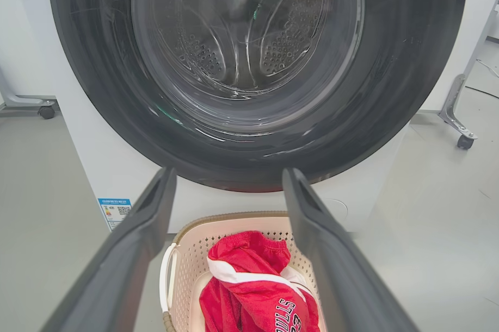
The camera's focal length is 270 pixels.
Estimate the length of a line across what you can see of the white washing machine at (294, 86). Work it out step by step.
Physical size ~ 52.0 cm
Edge pixels: (55, 86), (432, 86)
Size in the image = 432 - 55 = 377 px
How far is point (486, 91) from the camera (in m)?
1.447
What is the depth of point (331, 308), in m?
0.063
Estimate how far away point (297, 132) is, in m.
0.415
